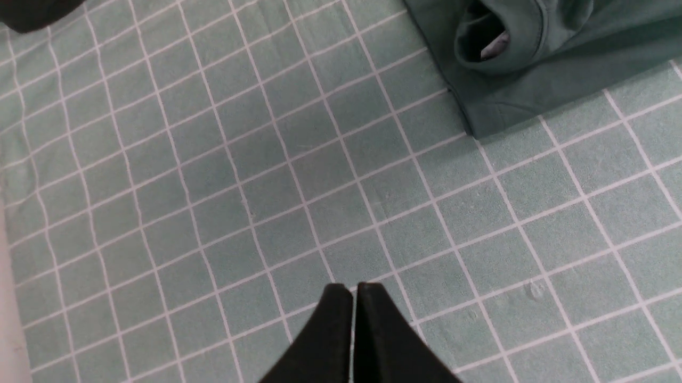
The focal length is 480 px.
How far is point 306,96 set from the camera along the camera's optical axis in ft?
1.34

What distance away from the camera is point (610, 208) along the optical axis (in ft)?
1.10

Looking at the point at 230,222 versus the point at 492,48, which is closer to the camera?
the point at 492,48

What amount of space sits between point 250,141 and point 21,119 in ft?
0.83

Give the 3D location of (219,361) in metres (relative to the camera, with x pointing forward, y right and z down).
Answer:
(0.381, -0.098, 0.130)

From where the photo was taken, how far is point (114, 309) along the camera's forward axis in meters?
0.41

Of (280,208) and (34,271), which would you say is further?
(34,271)

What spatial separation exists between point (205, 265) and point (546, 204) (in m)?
0.27

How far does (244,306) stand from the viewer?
1.267 feet

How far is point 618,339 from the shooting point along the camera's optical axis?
12.54 inches

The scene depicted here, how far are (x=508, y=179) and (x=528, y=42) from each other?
3.79 inches

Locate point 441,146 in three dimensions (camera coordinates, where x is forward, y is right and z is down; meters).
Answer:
(0.373, 0.076, -0.040)

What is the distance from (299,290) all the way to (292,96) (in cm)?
16.5

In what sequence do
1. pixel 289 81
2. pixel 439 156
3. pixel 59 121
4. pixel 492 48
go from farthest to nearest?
pixel 59 121
pixel 289 81
pixel 439 156
pixel 492 48

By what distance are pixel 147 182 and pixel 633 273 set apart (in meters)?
0.39

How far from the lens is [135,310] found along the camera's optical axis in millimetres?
409

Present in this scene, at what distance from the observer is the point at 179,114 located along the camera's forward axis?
1.440 feet

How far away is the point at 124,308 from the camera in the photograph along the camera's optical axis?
1.353ft

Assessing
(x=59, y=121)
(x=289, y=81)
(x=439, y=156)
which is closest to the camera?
(x=439, y=156)

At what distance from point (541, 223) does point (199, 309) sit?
0.27 meters

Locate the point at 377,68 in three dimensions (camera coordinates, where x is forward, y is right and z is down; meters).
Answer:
(0.399, 0.028, -0.107)

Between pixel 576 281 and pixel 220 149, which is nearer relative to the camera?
pixel 576 281

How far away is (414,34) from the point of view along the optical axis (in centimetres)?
39.7
